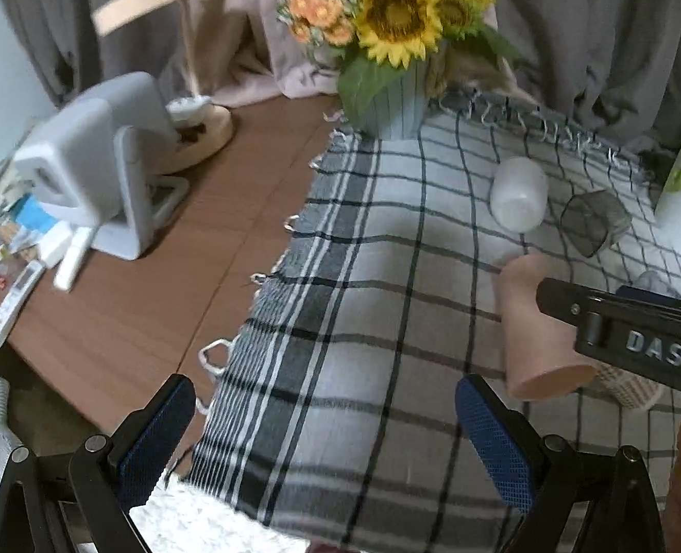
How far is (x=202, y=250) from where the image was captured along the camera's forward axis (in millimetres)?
324

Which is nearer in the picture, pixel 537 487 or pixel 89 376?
pixel 537 487

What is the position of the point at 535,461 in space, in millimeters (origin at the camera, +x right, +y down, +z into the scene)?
(51, 46, 59)

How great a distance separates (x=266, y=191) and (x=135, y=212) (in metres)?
0.160

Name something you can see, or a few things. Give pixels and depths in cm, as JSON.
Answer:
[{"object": "grey projector", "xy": [92, 168], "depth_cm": 21.5}, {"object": "wooden tabletop", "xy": [164, 292], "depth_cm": 29.4}]

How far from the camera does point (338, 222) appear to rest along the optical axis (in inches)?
12.98

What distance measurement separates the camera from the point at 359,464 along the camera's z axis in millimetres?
199

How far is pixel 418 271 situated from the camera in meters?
0.291

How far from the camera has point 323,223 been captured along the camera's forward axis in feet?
1.067

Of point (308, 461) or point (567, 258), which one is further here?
point (567, 258)

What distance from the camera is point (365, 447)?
20.6cm

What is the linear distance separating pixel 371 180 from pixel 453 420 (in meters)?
0.277

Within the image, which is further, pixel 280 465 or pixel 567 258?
pixel 567 258

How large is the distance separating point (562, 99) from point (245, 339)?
615mm

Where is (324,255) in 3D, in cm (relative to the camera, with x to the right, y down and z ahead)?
(-1.6, -2.1, 30.4)

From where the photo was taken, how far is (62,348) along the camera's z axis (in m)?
0.255

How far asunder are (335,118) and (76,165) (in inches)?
15.15

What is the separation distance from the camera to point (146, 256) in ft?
1.061
